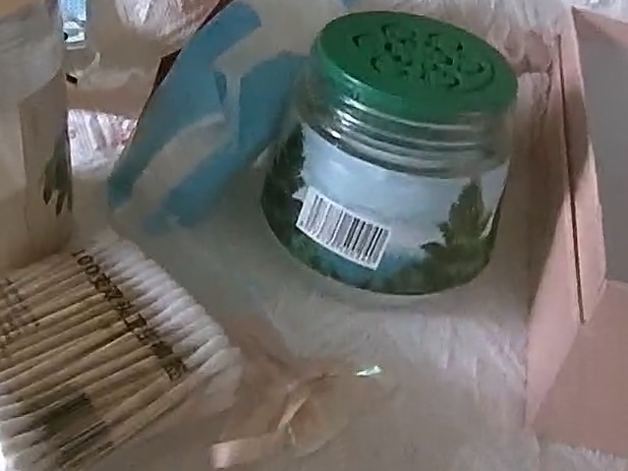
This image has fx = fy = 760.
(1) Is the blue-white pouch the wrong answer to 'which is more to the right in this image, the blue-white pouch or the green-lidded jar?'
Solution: yes
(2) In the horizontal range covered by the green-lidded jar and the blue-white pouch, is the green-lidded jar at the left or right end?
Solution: right
